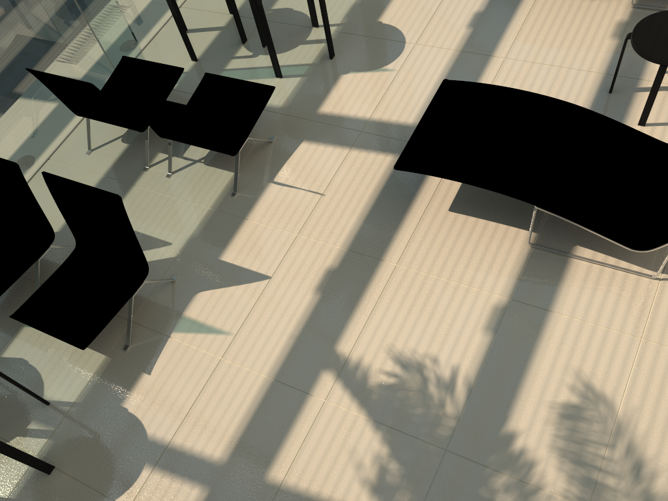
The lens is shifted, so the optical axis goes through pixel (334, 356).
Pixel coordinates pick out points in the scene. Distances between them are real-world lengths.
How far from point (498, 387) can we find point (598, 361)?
62 centimetres

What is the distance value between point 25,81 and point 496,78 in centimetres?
395

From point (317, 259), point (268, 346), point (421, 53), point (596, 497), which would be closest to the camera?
point (596, 497)

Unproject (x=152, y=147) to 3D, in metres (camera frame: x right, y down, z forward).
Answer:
(-1.62, -1.86, 5.07)

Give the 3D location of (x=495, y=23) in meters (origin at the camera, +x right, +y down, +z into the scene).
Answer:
(1.43, -2.96, 5.05)

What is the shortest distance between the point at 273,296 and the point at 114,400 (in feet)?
4.33

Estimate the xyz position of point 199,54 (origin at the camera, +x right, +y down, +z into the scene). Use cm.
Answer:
(-132, -296, 557)

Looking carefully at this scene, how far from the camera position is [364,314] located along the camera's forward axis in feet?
12.8

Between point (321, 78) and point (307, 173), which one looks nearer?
point (307, 173)

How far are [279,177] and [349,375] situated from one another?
1.90m

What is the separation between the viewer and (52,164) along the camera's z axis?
5.19 m

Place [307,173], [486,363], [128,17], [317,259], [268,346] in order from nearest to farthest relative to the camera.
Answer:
1. [486,363]
2. [268,346]
3. [317,259]
4. [307,173]
5. [128,17]

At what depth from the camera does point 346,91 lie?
4967mm

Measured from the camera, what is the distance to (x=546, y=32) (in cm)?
488

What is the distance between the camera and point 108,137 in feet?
17.1

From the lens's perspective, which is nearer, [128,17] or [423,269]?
[423,269]

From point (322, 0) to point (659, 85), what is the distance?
2711 mm

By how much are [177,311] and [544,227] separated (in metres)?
2.70

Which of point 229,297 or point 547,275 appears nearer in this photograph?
point 547,275

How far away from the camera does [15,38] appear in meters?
4.61

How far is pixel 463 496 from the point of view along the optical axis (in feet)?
10.7

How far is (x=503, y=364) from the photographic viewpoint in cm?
357

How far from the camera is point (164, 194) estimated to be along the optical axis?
478 centimetres
